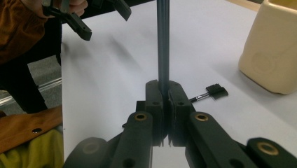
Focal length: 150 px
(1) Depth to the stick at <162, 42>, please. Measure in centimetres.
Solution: 8.2
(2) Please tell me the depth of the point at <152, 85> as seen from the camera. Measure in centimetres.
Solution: 10.4
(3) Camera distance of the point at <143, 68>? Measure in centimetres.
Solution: 29.2
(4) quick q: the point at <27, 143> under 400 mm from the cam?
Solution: Yep.
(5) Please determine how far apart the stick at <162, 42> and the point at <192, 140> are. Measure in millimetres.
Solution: 52
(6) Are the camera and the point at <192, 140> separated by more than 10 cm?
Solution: Nope.
